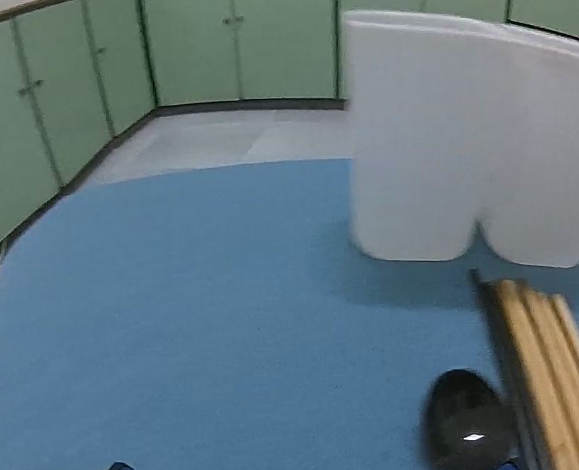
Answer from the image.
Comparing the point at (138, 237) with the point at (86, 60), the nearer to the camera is the point at (138, 237).
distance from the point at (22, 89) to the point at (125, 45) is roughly 2.3 ft
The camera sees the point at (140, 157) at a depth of 5.6 ft.
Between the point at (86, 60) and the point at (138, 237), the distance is 5.4 ft.
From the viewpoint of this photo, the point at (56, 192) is 4.8 ft away.
